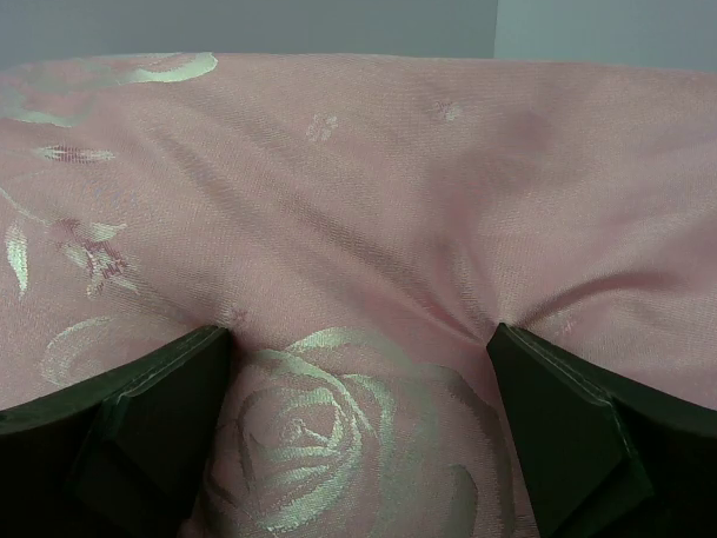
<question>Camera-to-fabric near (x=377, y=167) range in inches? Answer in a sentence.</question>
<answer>Measured from the camera, the fabric near (x=377, y=167) is 6 inches away.</answer>
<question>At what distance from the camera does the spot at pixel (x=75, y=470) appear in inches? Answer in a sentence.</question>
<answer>From where the picture was taken, the spot at pixel (x=75, y=470) is about 3 inches away.</answer>
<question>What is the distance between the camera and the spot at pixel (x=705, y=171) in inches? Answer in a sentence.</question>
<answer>The depth at the spot at pixel (x=705, y=171) is 6 inches.</answer>
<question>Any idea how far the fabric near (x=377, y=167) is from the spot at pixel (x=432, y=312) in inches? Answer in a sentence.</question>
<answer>The distance of the fabric near (x=377, y=167) from the spot at pixel (x=432, y=312) is about 2 inches.</answer>
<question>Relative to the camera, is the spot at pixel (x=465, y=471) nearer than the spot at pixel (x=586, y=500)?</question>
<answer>No.</answer>
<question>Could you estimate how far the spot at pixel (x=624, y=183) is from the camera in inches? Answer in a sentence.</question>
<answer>Along the camera's viewing axis, the spot at pixel (x=624, y=183) is 6 inches out.</answer>
